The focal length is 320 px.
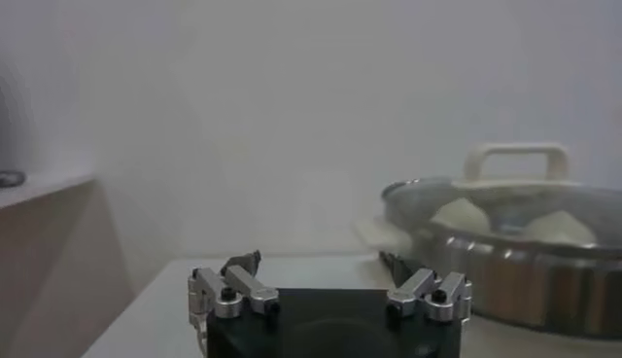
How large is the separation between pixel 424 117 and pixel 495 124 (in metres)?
0.16

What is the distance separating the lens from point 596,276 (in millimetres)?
233

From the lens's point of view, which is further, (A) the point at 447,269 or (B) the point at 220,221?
(B) the point at 220,221

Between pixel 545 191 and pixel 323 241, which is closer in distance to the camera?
pixel 545 191

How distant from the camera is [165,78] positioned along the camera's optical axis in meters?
0.66

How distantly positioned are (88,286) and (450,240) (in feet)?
2.78

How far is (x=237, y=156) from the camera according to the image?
706 mm

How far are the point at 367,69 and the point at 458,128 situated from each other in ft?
0.78

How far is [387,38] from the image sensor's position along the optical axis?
0.66 m

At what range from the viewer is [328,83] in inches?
26.71

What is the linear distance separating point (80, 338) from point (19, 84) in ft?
2.01

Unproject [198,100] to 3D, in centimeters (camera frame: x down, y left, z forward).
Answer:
(-16.8, 24.1, 67.6)

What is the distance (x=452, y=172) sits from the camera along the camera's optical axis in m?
0.72

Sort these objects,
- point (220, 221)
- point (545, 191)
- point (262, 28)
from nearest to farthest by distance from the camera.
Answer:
point (545, 191) < point (262, 28) < point (220, 221)

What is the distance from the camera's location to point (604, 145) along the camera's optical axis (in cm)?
69.5

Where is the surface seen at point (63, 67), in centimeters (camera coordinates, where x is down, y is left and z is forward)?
(-23.1, 51.1, 64.9)

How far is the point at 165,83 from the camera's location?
665mm
